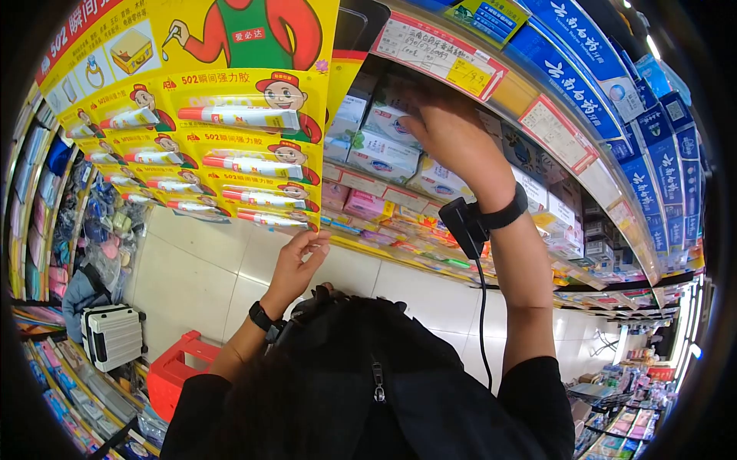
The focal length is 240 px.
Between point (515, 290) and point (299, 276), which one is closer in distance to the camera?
point (515, 290)

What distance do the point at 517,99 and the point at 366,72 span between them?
205 millimetres

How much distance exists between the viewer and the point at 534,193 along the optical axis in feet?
0.922

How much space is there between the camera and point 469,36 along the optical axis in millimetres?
111

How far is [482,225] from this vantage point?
23.2 cm

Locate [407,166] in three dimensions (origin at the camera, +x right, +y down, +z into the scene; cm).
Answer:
(6.7, -8.5, 32.4)

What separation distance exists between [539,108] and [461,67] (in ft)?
0.248

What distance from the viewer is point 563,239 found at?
0.343 metres

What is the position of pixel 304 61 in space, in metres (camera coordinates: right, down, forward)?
(-0.027, -0.079, 0.091)

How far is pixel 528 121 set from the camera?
0.147 meters

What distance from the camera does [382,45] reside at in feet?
0.431

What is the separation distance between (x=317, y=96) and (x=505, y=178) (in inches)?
7.50

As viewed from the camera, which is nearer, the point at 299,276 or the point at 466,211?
the point at 466,211

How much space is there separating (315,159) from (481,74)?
14.2 centimetres

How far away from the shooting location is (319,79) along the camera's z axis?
10.1 centimetres

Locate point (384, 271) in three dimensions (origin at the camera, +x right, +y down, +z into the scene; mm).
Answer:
(132, 261, 1321)

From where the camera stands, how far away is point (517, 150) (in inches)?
11.77

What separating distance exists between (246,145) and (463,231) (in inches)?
9.05

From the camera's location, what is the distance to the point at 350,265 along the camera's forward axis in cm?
123.3

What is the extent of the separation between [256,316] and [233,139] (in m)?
0.272
